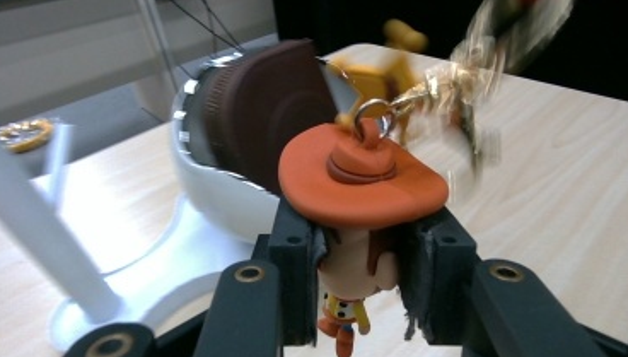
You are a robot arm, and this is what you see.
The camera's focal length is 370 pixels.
the depth at the point at x=191, y=103? No need to be exact. Write numbers in words. Answer: twenty-one centimetres
camera to the point at x=149, y=113 distance pls
No need to be exact. Write numbers in words. Answer: two hundred ten centimetres
Straight-line distance, the point at x=226, y=181 to the point at x=104, y=292? No need to be exact. Write numbers in words. Answer: ten centimetres
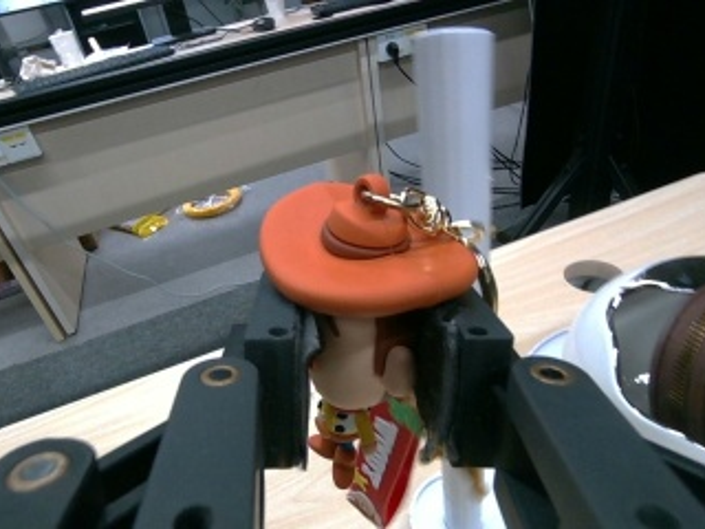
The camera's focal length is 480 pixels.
the depth at the point at x=551, y=325? No need to be exact. Write numbers in words. Answer: forty centimetres
camera to the point at x=150, y=287 distance pls
No need to be exact. Write numbers in words. Answer: one hundred seventy-eight centimetres
Straight-line distance, the point at x=20, y=173 to the point at x=551, y=325? No need to be exact. Write numbers in words. Answer: one hundred forty-two centimetres
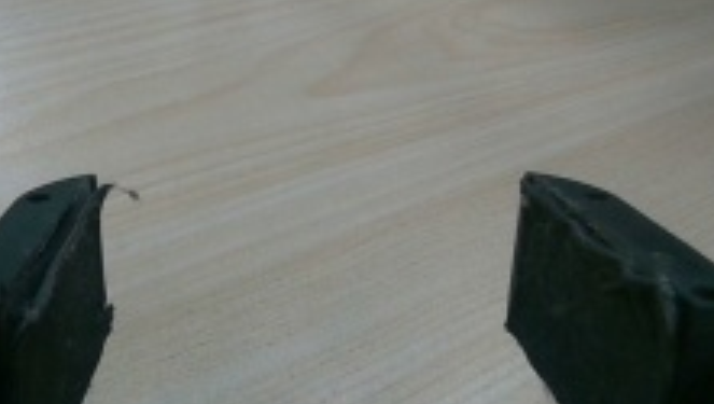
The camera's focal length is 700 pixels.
the depth at the point at x=428, y=105? No need to be exact. Write numbers in words. Answer: twenty-two centimetres
camera to the point at x=214, y=382 distance pls
No need to be exact. Write numbers in words. Answer: fourteen centimetres
Straight-line distance, the point at x=547, y=50 to the point at x=201, y=88? No need to be exact. Write numbers in words. Answer: thirteen centimetres
